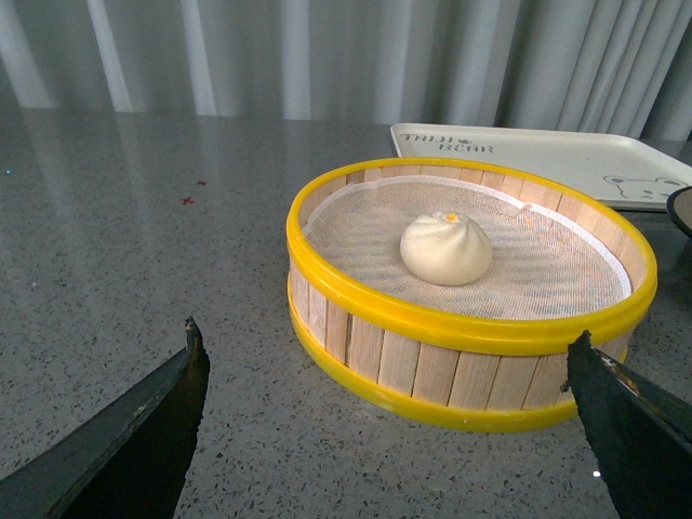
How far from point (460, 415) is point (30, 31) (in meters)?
0.807

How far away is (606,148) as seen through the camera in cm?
65.7

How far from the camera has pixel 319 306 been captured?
0.222 m

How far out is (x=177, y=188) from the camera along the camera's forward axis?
0.451 meters

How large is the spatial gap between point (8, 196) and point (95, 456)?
0.471 meters

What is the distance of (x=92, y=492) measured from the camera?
6.1 centimetres

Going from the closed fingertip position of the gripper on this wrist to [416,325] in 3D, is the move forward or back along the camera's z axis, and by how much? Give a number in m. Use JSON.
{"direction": "forward", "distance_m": 0.084}

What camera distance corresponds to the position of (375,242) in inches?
12.20

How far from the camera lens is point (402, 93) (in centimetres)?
68.4

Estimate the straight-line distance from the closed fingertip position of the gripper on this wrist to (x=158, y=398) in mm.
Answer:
49

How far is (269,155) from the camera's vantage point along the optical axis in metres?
0.558

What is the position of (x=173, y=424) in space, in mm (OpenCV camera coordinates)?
(-33, 30, 82)

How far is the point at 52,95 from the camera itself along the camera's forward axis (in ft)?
2.295

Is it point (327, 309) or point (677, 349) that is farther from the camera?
point (677, 349)

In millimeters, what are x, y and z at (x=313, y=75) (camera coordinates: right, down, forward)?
(-51, -298, 671)

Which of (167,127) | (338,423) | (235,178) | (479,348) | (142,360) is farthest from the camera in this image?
(167,127)

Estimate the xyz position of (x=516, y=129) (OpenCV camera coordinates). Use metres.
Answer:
(0.270, -0.217, 0.680)

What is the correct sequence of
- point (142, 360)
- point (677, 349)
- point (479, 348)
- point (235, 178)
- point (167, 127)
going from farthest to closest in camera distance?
1. point (167, 127)
2. point (235, 178)
3. point (677, 349)
4. point (142, 360)
5. point (479, 348)

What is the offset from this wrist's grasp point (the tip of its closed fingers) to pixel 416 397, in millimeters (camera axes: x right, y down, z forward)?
(25, 42, 106)

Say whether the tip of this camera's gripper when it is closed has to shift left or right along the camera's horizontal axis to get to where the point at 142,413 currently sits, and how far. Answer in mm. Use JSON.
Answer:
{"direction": "left", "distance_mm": 43}

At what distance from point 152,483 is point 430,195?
0.322m

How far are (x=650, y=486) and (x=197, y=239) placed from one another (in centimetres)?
34.1

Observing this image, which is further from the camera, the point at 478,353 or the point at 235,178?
the point at 235,178

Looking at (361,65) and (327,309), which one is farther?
(361,65)

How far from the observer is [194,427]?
0.090m

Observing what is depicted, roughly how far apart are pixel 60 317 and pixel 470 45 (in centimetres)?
64.7
